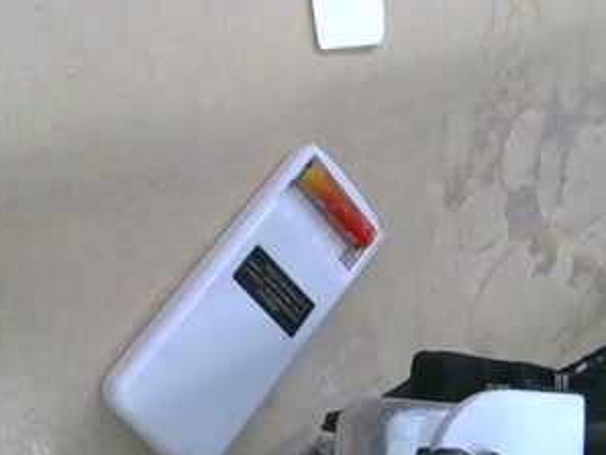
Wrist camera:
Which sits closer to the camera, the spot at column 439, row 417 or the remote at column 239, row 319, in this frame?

spot at column 439, row 417

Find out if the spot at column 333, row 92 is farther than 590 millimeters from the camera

no

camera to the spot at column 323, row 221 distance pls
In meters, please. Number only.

0.352

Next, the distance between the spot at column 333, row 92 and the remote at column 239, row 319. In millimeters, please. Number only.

109

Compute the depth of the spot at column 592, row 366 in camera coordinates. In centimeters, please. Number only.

46.9

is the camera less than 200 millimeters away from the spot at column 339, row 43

no

